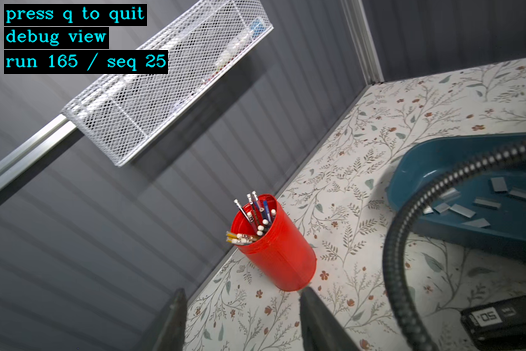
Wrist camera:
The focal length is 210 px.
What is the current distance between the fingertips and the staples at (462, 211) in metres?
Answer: 0.412
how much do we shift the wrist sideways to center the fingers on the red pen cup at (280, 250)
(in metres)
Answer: 0.066 right
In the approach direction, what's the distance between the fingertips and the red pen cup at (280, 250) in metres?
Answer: 0.203
